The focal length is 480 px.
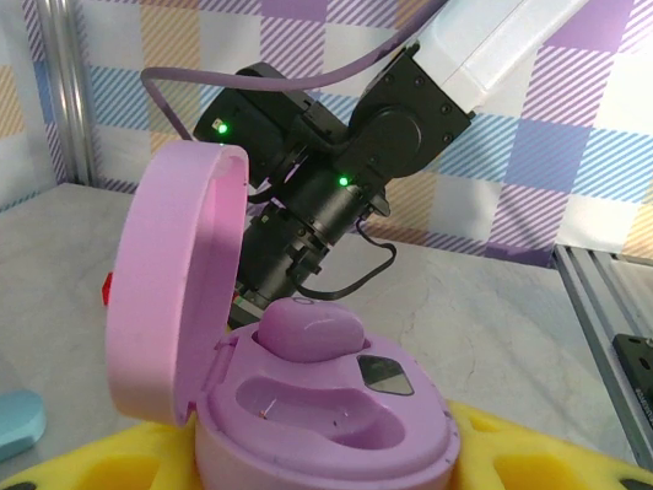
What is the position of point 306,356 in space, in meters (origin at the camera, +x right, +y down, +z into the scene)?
(-0.003, 0.019, 0.080)

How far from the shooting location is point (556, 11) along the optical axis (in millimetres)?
259

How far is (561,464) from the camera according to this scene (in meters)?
0.065

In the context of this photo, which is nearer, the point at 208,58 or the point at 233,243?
the point at 233,243

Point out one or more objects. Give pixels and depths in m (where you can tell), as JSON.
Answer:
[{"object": "lid", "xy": [174, 279], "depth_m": 0.050}, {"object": "purple charging case", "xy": [316, 426]}]

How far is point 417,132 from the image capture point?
279 mm

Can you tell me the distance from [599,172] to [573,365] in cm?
30.4

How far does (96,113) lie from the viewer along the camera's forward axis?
74.3cm

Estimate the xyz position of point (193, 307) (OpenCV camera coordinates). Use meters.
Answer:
(-0.021, 0.010, 0.077)

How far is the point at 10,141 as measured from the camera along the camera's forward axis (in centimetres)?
64.7

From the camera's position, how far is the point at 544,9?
259mm

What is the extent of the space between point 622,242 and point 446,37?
52.7 centimetres

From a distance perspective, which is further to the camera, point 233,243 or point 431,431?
point 233,243

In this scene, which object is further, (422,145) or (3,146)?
(3,146)

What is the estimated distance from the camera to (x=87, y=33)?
2.264ft

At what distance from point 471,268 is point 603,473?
1.808 ft

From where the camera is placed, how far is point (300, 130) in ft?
1.025

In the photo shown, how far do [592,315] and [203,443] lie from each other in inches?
21.67
